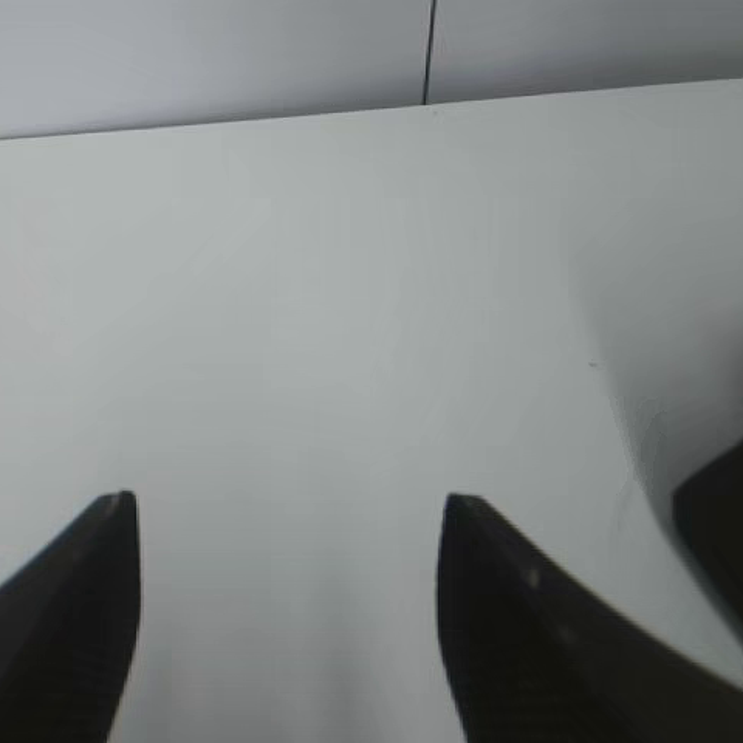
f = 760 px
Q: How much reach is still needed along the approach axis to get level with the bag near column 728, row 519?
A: Estimated 110 mm.
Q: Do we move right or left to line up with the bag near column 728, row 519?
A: The answer is right.
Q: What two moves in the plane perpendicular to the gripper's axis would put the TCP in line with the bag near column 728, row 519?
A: You'd move 144 mm right and 68 mm down.
